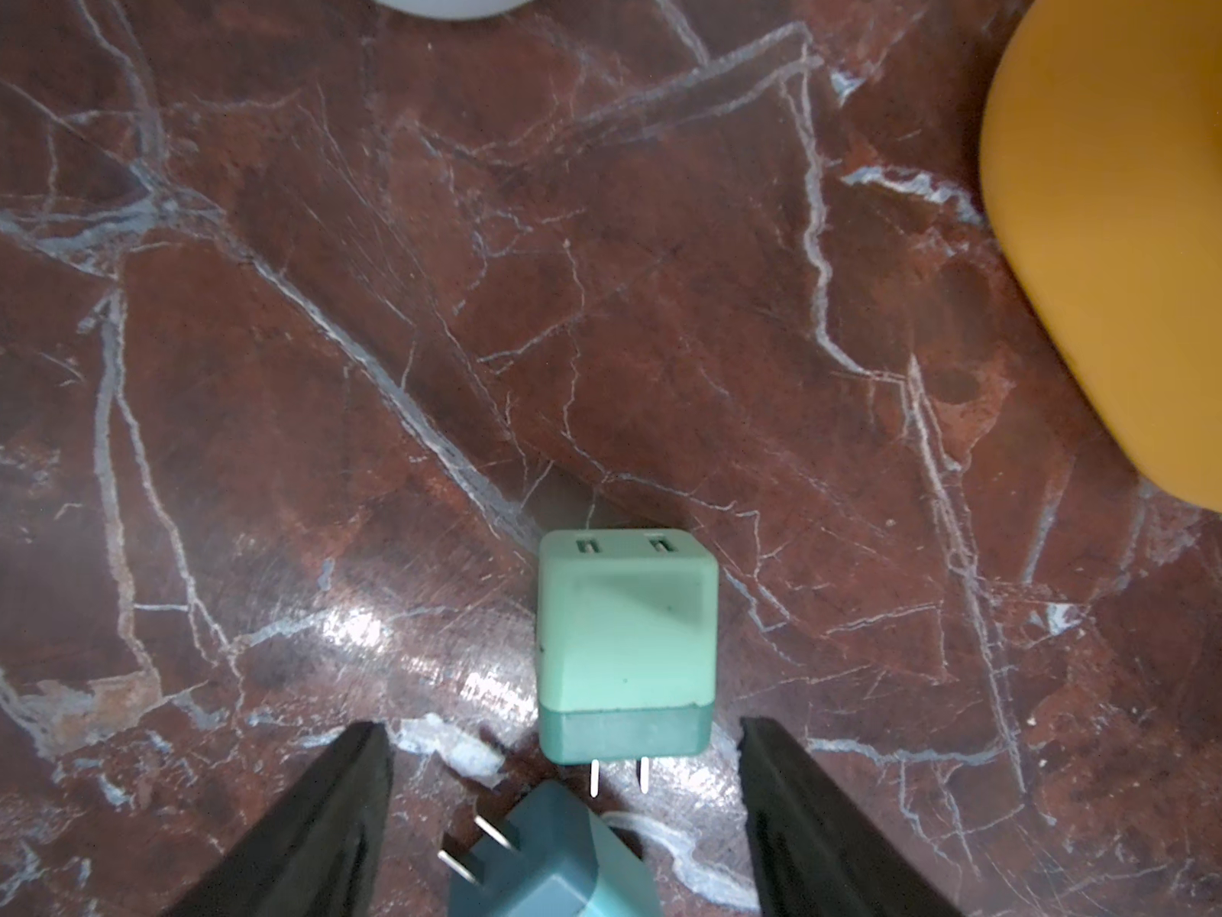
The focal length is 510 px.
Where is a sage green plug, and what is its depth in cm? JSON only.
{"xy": [628, 584], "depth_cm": 11.2}
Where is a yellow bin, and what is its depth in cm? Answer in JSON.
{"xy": [1138, 125], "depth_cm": 8.8}
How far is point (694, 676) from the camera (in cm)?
11.6
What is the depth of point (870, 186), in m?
0.127
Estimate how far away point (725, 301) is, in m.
0.129
